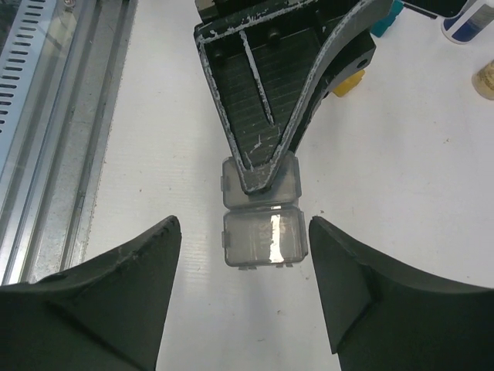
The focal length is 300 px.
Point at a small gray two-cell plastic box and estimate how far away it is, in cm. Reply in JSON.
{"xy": [265, 233], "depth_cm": 14.3}
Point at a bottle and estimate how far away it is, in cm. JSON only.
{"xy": [460, 28], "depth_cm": 43.3}
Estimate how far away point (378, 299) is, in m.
0.07
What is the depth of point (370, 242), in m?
0.32
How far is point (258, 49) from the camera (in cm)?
15.6
